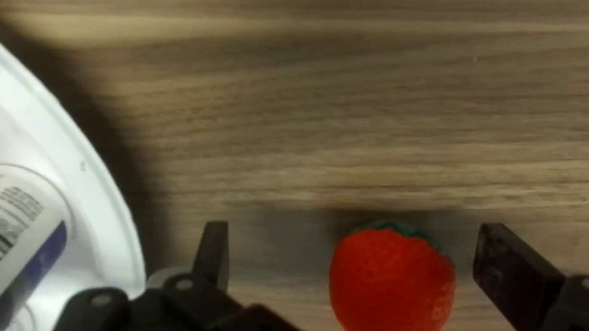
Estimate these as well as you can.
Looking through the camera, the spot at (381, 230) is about 16 cm away.
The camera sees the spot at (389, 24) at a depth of 15 cm.
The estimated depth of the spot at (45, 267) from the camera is 16 cm.
